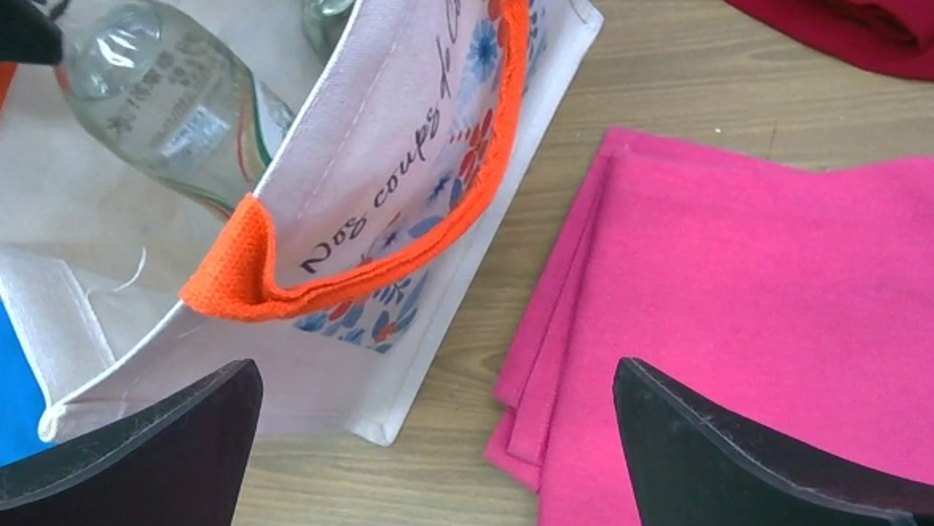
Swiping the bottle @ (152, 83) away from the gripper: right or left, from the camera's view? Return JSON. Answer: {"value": "left"}
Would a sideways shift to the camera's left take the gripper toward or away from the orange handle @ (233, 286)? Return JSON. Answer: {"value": "toward"}
